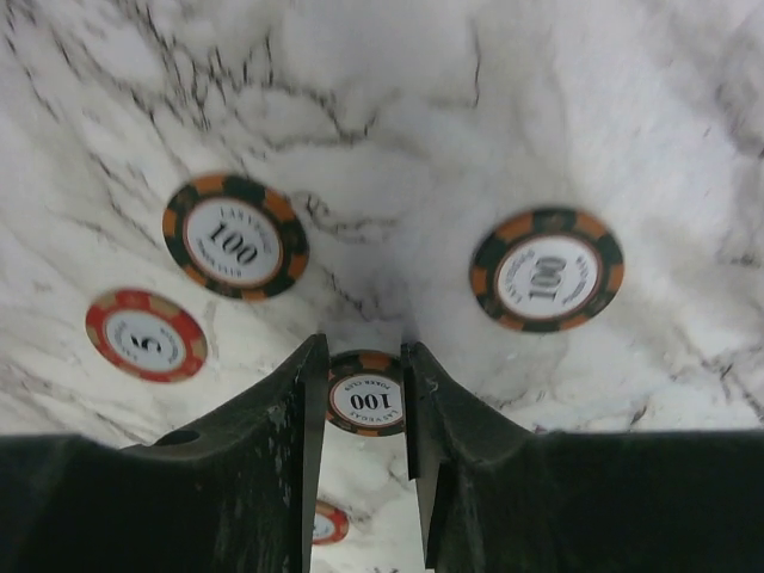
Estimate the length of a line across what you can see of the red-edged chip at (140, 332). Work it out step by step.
Physical span ~ 4.0 cm
Edges: (90, 307), (202, 363)
Apparent span = sqrt((202 - 90)**2 + (363 - 307)**2) = 125 px
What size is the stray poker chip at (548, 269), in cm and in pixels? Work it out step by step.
Physical span ~ 4.0 cm
Edges: (473, 288), (621, 251)
Apparent span = sqrt((621 - 473)**2 + (288 - 251)**2) = 153 px
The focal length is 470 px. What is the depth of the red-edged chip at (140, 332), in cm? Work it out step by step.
Distance = focal length * physical span / apparent span = 470 * 4.0 / 125 = 15.0 cm
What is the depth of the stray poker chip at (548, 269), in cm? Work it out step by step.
Distance = focal length * physical span / apparent span = 470 * 4.0 / 153 = 12.3 cm
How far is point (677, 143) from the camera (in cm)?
10.6
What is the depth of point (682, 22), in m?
0.09
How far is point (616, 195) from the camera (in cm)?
11.4
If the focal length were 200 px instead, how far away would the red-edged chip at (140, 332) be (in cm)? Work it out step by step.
Distance = focal length * physical span / apparent span = 200 * 4.0 / 125 = 6.4 cm
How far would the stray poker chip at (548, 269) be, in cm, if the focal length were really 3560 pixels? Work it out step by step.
Distance = focal length * physical span / apparent span = 3560 * 4.0 / 153 = 93.1 cm
